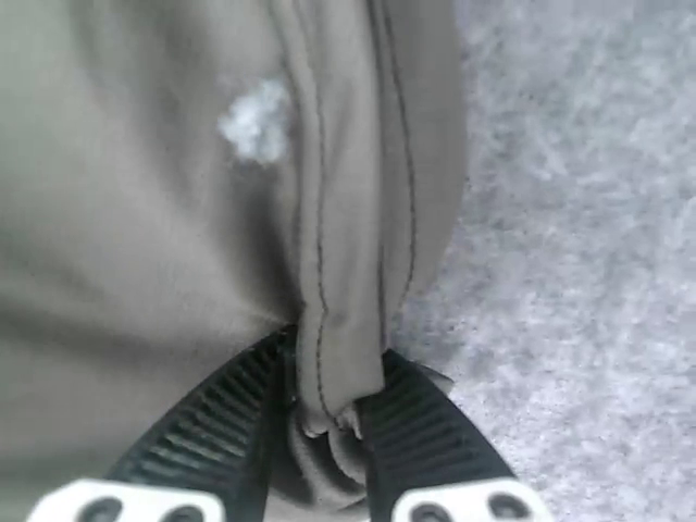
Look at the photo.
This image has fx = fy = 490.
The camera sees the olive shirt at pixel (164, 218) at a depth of 11.1 cm.
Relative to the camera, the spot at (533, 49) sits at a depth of 9.5 cm.
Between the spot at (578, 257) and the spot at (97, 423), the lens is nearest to the spot at (578, 257).
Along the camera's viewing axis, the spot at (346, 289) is 10.9 cm out.
